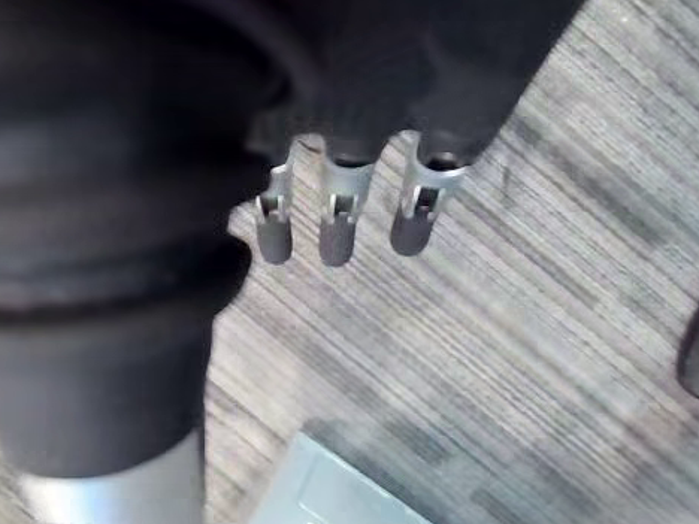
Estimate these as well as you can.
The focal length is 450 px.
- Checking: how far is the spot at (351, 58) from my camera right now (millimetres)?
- 67 mm or so.
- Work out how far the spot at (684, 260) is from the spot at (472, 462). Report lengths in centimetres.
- Somewhere around 27.6 cm.
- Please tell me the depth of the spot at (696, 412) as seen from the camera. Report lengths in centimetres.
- 43.3 cm from the camera.
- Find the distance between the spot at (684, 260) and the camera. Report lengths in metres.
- That's 0.410 m.
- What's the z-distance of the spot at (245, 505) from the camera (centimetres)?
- 54.1 cm.
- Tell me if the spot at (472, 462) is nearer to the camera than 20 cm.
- no
